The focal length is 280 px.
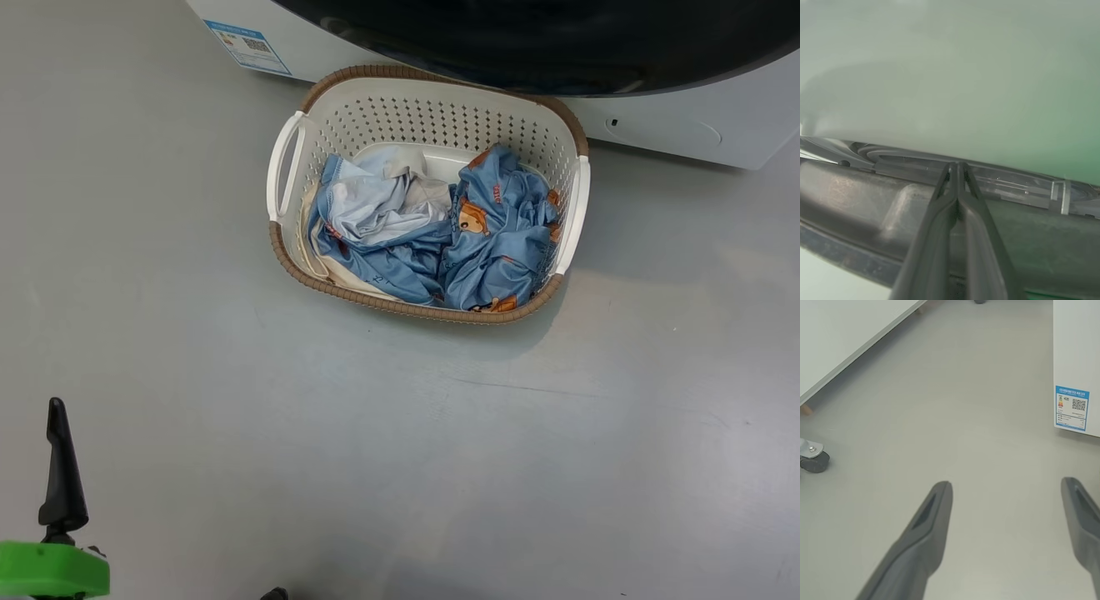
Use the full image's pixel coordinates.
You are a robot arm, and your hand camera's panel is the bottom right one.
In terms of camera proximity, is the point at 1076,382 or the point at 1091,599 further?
the point at 1076,382

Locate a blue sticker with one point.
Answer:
[1073, 408]

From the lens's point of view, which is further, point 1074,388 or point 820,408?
point 820,408

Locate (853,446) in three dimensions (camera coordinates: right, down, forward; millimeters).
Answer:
(-240, -9, 774)

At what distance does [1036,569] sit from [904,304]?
3.242ft

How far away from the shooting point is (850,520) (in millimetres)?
627

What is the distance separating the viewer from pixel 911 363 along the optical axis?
974mm

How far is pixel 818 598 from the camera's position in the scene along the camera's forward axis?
53.4cm

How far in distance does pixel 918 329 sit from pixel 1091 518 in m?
1.16

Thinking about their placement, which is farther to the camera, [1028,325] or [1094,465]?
[1028,325]

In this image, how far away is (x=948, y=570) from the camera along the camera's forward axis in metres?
0.49

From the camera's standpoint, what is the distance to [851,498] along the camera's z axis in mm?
664

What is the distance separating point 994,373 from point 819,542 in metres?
0.61

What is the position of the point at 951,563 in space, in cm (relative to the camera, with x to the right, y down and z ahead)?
(0.3, 20.0, 50.1)

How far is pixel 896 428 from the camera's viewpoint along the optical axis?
0.78m

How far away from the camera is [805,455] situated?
0.72 metres

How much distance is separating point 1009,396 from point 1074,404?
245 millimetres

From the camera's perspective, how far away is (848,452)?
76.5 cm
